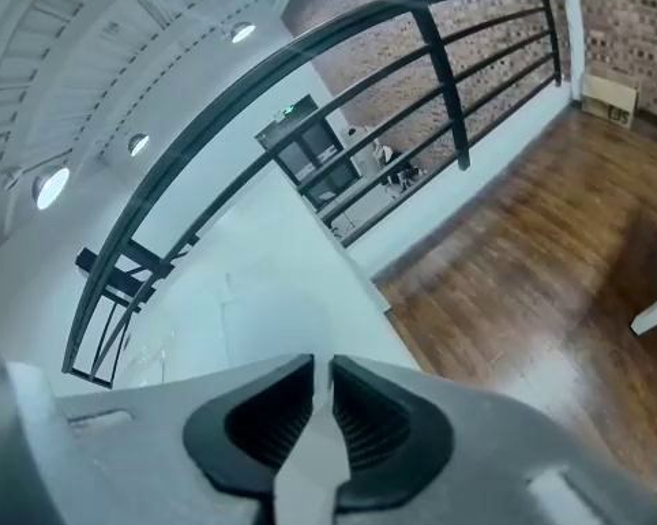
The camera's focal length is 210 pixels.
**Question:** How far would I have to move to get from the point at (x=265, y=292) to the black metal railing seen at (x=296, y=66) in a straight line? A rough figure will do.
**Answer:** Approximately 66 cm.

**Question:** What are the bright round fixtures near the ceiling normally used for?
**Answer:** Lighting the room

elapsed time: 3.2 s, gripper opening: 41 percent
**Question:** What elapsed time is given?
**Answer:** The elapsed time given is 3.2 s.

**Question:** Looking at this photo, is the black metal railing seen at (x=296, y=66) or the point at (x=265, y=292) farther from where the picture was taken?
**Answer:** The black metal railing seen at (x=296, y=66).

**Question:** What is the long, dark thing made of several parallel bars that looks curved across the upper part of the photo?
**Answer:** It is a dark railing.

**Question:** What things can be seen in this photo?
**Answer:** A dark railing, a wooden floor, brick walls, ceiling lights, a cardboard box and part of a gripper are in view.

